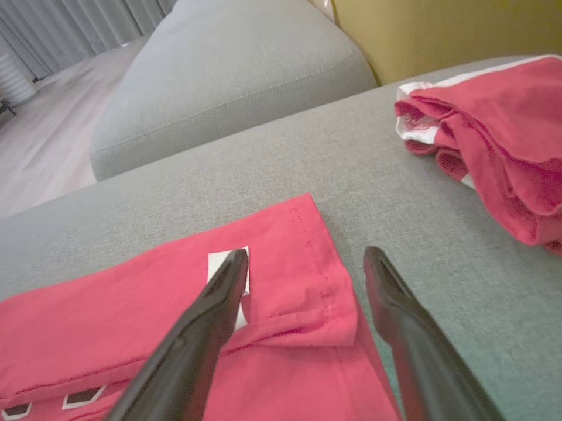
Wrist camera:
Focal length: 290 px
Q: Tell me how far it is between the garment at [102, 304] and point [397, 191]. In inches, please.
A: Approx. 7.9 inches.
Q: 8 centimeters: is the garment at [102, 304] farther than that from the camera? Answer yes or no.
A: Yes.
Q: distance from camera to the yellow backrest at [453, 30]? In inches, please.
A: Approx. 15.7 inches.
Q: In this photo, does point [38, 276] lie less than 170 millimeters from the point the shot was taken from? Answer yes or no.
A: No.
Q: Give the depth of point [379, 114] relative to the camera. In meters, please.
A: Approx. 0.276 meters.
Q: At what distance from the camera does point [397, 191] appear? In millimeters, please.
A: Approx. 195 millimeters.
